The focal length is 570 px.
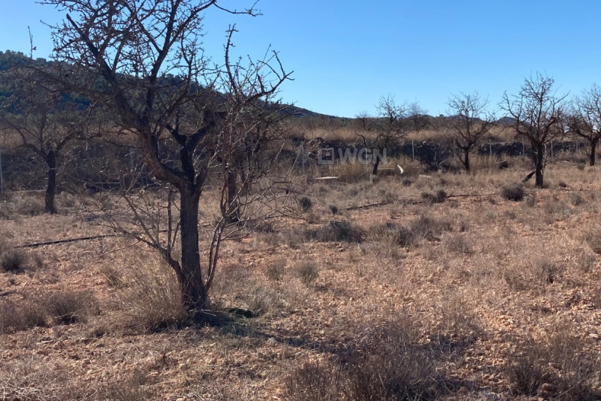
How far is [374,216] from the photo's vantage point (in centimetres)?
1625

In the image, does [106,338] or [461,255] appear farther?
[461,255]

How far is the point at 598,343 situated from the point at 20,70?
23.0 ft

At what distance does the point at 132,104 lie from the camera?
694 cm

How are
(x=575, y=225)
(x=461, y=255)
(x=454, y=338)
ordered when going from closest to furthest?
(x=454, y=338), (x=461, y=255), (x=575, y=225)

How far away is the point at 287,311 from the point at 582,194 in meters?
14.6

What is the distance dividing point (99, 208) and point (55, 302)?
170 centimetres

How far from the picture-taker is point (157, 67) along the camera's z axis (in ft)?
22.7

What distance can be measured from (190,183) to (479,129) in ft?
96.0

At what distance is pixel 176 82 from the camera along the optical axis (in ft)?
23.8

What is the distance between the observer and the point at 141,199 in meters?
8.01

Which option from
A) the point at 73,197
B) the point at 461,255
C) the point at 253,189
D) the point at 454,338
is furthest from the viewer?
the point at 73,197

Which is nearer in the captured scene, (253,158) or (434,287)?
(253,158)

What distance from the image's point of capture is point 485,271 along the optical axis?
28.7ft

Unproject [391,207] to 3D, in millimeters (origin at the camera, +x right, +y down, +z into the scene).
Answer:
(2971, 230, 18157)

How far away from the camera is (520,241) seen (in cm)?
1116

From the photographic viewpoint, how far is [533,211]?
15.5m

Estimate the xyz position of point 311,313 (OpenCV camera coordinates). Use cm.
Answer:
(16, 140, 728)

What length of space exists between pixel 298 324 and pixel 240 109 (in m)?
2.59

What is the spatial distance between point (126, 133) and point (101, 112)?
0.49m

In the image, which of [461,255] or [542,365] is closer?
[542,365]

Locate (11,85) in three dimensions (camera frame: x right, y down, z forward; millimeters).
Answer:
(-3784, -1528, 7761)

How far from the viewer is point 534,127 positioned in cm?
2351
